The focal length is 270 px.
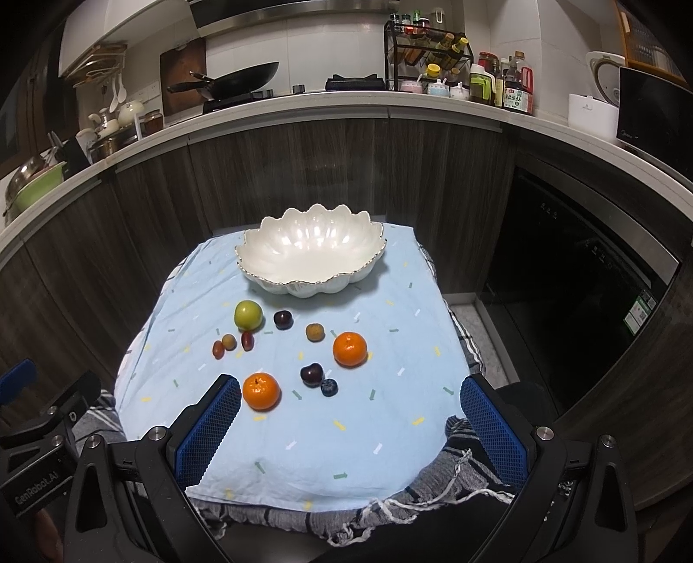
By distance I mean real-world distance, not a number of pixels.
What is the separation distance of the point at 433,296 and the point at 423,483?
1.017ft

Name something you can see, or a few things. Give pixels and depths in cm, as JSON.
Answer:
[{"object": "empty white scalloped bowl", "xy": [310, 256], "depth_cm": 55.8}, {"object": "light blue cloth", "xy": [302, 441], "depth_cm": 27.3}]

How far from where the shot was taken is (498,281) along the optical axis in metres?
0.85

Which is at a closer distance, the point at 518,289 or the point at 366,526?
the point at 366,526

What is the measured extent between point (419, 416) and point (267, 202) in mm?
724

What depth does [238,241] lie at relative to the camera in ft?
2.06

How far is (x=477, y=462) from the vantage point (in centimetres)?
18.6

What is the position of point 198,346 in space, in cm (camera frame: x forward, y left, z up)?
(37.9, 24.7, -7.9)

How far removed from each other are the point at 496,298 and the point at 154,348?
1.02 meters

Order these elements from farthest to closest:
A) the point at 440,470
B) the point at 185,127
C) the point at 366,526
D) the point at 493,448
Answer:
the point at 185,127, the point at 440,470, the point at 366,526, the point at 493,448

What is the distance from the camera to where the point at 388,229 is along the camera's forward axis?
0.62 metres

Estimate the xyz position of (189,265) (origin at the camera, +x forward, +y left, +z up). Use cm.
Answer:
(55.3, 38.5, 7.9)

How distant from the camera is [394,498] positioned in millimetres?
180

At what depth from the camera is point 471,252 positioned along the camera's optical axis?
2.989ft

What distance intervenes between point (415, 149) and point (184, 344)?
0.74m

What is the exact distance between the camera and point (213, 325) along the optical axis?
0.41 meters

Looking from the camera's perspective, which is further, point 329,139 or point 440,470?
point 329,139

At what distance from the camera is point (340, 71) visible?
885 millimetres
